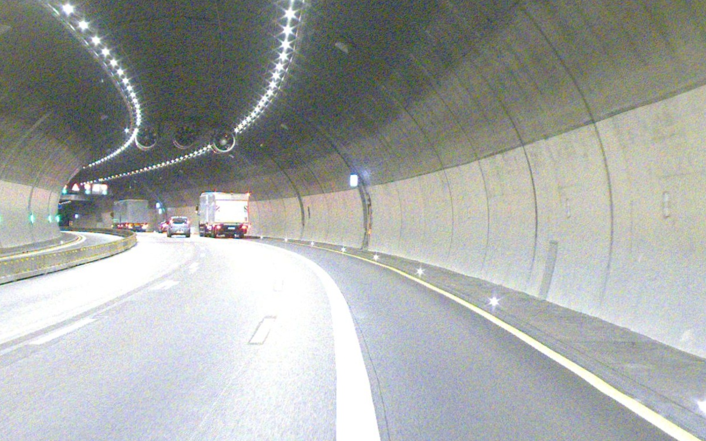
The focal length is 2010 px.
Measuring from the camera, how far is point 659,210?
1089 inches

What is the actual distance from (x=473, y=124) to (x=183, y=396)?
34226 mm

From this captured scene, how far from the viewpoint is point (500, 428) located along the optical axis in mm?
15056

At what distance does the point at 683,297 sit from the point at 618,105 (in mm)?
4818

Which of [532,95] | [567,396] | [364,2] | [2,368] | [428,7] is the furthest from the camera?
[364,2]

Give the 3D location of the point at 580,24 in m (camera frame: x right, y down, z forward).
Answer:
(3.20, -2.74, 28.20)

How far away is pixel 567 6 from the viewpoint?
28280 mm

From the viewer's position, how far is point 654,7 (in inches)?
910

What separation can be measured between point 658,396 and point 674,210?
9.33 metres

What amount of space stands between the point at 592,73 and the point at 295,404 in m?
14.5

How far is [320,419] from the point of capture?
51.4 feet

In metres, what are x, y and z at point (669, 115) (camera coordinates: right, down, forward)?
(3.99, -1.32, 25.33)

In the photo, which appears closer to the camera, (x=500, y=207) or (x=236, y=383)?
(x=236, y=383)

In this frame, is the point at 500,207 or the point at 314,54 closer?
the point at 500,207

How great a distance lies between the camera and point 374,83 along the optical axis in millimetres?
67091

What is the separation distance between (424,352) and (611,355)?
2.35 m

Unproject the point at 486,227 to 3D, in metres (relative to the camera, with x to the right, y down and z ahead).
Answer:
(3.72, 0.18, 55.70)

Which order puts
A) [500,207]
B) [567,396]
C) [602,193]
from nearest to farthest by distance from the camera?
[567,396]
[602,193]
[500,207]

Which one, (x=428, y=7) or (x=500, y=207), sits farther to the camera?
(x=500, y=207)

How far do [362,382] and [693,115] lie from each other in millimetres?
6682

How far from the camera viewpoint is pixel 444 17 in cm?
4077

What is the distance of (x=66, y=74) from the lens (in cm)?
7424

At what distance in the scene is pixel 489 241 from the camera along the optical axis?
181ft
